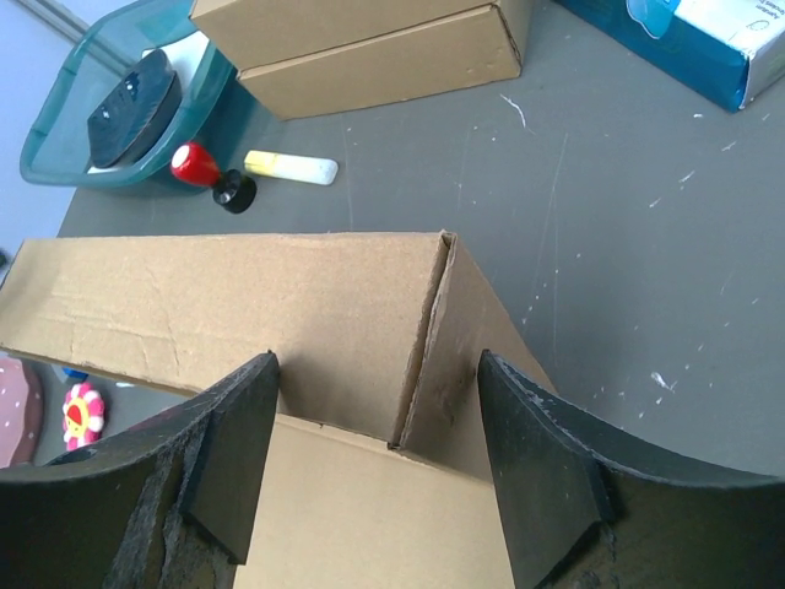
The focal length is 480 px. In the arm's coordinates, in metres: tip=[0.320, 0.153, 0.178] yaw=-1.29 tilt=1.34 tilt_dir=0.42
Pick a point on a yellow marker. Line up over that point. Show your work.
Yellow marker: at (301, 168)
Going straight down, the gripper lands at: (380, 364)
Gap right in the image ≈ -0.174 m
Gap up in the image ≈ 0.249 m
Image right, in the arm's axes = (cos(yaw), sin(yaw)) = (cos(-1.29), sin(-1.29)) = (0.277, -0.961)
Image up, in the arm's axes = (-sin(yaw), cos(yaw)) = (0.961, 0.277)
Move = gap right × image right + gap up × image up = -0.174 × (0.277, -0.961) + 0.249 × (0.961, 0.277) = (0.191, 0.236) m
Goal = tip + move = (0.320, 0.153) + (0.191, 0.236) = (0.511, 0.389) m
Length of the move = √(0.191² + 0.236²) = 0.304 m
Lined up to begin with (within 0.02 m)? 0.304 ≥ 0.02, so no
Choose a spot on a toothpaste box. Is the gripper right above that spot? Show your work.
Toothpaste box: at (720, 46)
Going straight down, the gripper lands at: (380, 364)
Gap right in the image ≈ 0.141 m
Gap up in the image ≈ 0.188 m
Image right, in the arm's axes = (cos(yaw), sin(yaw)) = (cos(-1.29), sin(-1.29)) = (0.277, -0.961)
Image up, in the arm's axes = (-sin(yaw), cos(yaw)) = (0.961, 0.277)
Move = gap right × image right + gap up × image up = 0.141 × (0.277, -0.961) + 0.188 × (0.961, 0.277) = (0.220, -0.083) m
Goal = tip + move = (0.320, 0.153) + (0.220, -0.083) = (0.540, 0.070) m
Length of the move = √(0.220² + (-0.083)²) = 0.235 m
Lined up (within 0.02 m)? 0.235 ≥ 0.02, so no
